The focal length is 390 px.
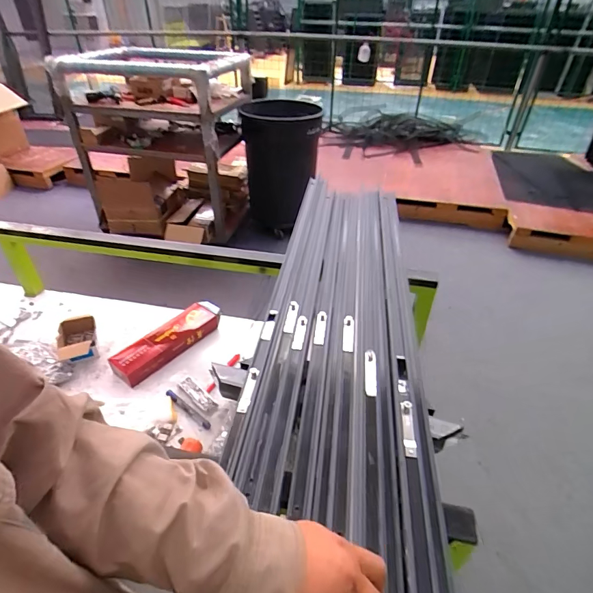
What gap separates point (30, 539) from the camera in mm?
237

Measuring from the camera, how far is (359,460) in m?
0.52

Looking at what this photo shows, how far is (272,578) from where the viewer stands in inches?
11.79

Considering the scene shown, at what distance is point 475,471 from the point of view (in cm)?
131.9

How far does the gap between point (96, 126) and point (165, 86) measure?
56.2 centimetres

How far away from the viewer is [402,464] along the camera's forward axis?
1.612 ft

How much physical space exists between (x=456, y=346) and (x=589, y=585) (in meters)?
0.98

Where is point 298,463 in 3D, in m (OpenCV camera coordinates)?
(0.003, 0.233, 0.540)

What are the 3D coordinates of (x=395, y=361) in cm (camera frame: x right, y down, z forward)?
(16.2, 10.6, 63.3)

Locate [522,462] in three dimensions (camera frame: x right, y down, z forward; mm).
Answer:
(796, 582, 1359)

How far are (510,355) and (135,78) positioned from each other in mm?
2367

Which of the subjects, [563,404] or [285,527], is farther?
[563,404]

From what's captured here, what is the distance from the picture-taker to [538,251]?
7.715 ft

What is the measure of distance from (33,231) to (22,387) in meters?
0.99

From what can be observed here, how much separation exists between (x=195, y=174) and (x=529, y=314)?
2241 mm

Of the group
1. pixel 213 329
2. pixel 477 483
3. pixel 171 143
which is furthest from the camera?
pixel 171 143

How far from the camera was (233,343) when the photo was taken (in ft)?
3.48

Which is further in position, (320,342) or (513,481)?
(513,481)

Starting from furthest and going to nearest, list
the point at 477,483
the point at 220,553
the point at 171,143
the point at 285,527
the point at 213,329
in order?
the point at 171,143 > the point at 477,483 > the point at 213,329 > the point at 285,527 > the point at 220,553

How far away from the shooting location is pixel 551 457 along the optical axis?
1.37m

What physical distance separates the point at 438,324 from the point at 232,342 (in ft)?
4.17

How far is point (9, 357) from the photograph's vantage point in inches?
10.50

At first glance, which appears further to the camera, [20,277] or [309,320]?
[20,277]
